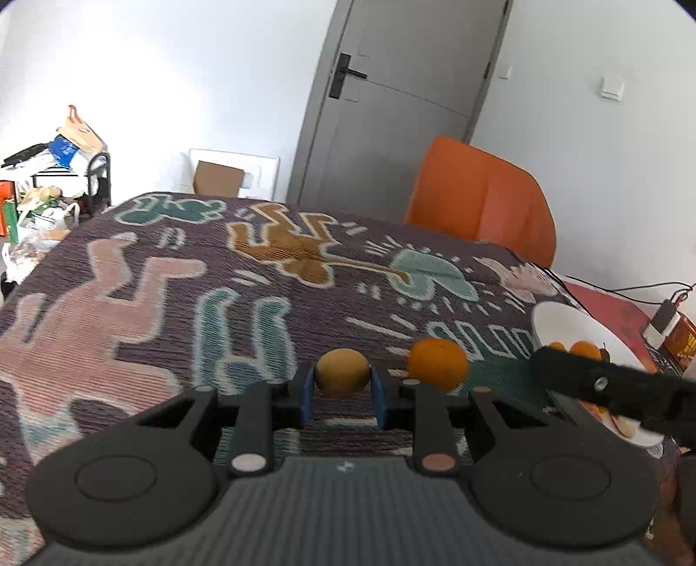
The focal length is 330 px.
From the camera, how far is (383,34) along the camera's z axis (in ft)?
3.87

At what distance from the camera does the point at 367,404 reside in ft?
0.64

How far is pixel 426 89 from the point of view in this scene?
1.38 m

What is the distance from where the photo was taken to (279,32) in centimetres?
111.8

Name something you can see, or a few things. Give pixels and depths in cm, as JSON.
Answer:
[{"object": "small yellow-brown fruit", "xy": [342, 372], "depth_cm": 13.3}, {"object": "loose orange", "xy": [437, 364], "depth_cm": 19.8}, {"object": "white plate", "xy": [561, 325], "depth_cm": 30.4}, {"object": "patterned cloth", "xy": [152, 283], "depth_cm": 22.9}]

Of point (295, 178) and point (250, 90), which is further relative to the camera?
point (295, 178)

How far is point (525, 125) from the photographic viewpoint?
114.2cm

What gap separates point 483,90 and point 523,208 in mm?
1096

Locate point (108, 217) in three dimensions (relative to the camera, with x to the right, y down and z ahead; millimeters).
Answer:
(-269, -84, 291)

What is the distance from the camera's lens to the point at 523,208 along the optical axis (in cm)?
76.0

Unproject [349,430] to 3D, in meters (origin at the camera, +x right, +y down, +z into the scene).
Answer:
(0.003, 0.080, 0.174)

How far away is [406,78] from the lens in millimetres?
1333

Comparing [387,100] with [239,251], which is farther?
[387,100]

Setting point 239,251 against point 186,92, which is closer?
point 239,251

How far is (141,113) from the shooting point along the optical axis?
3.920 feet

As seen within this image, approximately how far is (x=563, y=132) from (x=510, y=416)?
1349 millimetres

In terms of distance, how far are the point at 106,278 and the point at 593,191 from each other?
4.140 feet

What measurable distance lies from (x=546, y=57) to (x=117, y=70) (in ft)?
6.66
